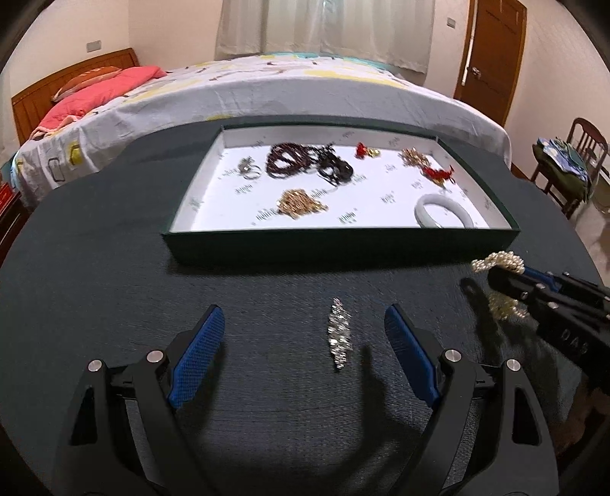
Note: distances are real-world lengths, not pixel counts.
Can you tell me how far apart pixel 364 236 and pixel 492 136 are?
2.190 feet

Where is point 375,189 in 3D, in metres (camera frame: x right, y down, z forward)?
(0.076, -0.063, 0.243)

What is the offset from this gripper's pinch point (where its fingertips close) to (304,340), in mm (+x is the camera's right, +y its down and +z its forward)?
(-1, 22, 5)

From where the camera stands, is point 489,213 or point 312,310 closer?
point 312,310

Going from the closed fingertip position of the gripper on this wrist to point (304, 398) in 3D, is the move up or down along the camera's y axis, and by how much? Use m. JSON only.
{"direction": "down", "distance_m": 0.050}

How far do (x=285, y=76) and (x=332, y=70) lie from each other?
0.251m

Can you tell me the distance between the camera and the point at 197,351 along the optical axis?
81mm

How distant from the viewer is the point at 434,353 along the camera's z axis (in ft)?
0.239

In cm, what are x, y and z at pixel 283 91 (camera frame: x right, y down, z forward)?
(-4.8, -34.1, 43.6)

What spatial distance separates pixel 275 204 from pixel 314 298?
102mm

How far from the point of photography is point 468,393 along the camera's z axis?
50 millimetres

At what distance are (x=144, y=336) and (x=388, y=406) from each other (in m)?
0.163

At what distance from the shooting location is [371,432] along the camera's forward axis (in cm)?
9.7

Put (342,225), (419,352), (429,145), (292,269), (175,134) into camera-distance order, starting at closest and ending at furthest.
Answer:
1. (419,352)
2. (292,269)
3. (342,225)
4. (429,145)
5. (175,134)

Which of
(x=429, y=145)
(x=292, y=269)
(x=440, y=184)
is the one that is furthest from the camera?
(x=429, y=145)

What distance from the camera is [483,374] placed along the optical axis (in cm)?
6.0

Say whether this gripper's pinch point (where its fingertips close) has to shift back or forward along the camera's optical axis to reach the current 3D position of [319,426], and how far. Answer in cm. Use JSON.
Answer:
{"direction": "back", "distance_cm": 3.0}

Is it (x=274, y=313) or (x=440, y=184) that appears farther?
(x=440, y=184)

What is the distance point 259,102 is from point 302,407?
53.9 centimetres

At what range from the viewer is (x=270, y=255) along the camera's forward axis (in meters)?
0.163

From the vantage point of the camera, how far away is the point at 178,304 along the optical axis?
145 millimetres

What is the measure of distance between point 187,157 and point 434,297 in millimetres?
346

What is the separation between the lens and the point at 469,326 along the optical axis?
5.51 inches

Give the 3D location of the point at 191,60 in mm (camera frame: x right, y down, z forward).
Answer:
(-925, -1506, 1287)

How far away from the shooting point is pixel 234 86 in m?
0.427

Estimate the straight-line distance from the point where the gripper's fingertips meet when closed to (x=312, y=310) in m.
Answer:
0.021
